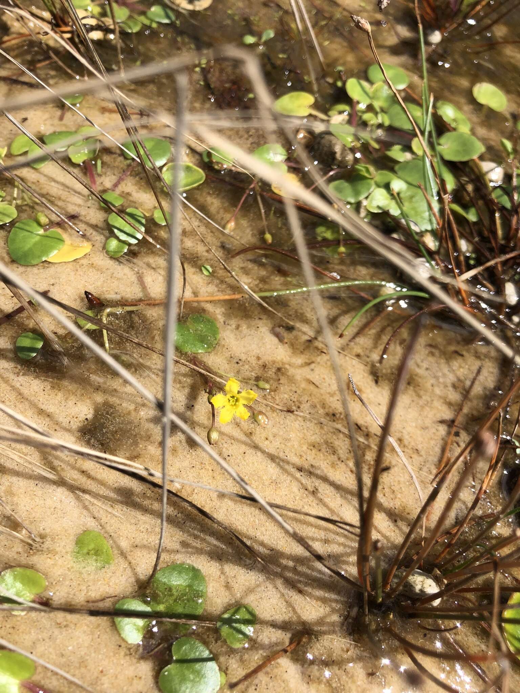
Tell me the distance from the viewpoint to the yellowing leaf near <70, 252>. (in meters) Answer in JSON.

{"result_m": 0.187}

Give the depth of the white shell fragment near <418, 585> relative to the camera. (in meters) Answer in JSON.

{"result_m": 0.145}

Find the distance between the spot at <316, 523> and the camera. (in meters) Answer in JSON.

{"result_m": 0.158}

